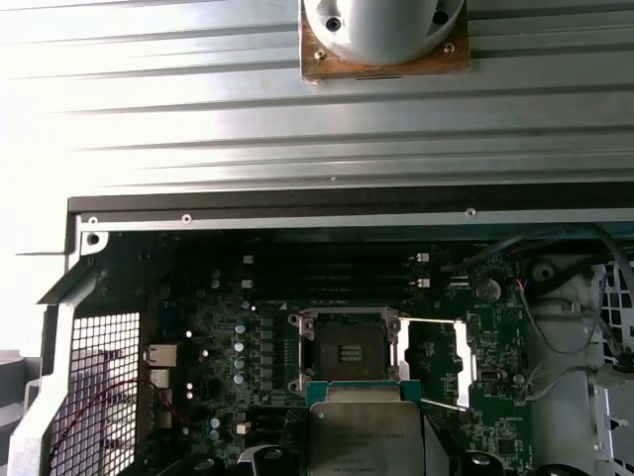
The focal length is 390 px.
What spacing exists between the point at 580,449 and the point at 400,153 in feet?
0.954

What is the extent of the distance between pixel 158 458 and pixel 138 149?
281 millimetres

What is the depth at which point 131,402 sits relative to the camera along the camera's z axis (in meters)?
0.294

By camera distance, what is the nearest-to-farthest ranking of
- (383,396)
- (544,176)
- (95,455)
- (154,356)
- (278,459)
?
(278,459)
(383,396)
(95,455)
(154,356)
(544,176)

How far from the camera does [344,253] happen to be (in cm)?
33.5

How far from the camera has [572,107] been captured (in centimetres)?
35.4

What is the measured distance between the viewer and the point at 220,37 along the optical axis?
1.289 feet

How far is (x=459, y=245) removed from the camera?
12.99 inches

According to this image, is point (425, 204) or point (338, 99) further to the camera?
point (338, 99)

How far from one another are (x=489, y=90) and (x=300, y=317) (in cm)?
27.1

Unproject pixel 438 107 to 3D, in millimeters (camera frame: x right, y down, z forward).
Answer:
(113, -126, 364)

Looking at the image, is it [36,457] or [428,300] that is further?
[428,300]

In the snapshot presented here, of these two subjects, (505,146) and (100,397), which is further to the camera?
(505,146)

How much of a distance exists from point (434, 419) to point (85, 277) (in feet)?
0.627

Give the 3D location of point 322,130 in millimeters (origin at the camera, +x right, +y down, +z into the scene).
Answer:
(5, -107, 372)

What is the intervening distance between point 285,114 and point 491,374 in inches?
11.43

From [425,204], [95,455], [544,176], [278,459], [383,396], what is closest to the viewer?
[278,459]

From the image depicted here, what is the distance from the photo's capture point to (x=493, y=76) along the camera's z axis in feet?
1.191

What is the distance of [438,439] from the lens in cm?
11.8

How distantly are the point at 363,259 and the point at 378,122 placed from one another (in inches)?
5.25

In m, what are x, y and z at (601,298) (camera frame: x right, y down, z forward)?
(0.228, 0.045, 0.310)

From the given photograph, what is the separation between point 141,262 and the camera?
0.864 ft

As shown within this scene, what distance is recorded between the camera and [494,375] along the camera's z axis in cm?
30.4
